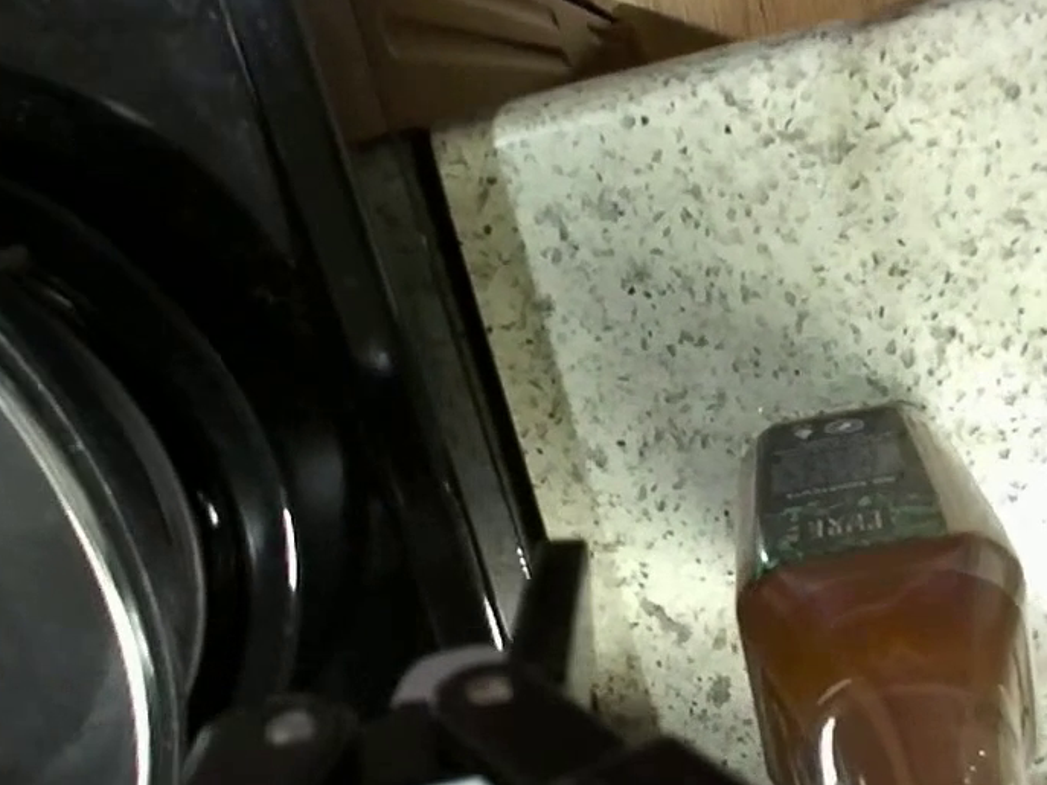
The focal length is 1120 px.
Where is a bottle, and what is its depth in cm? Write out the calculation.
Position in the image: (884, 639)
Opposite edges: (740, 628), (1023, 607)
Size in the image = √((1023 - 740)² + (628 - 607)²) = 284 px
Physical size ≈ 6.0 cm
Distance = focal length · physical size / size in the image = 1120 · 6.0 / 284 = 23.7 cm
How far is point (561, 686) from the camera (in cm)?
12.4
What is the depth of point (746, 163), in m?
0.33
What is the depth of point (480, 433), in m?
0.34
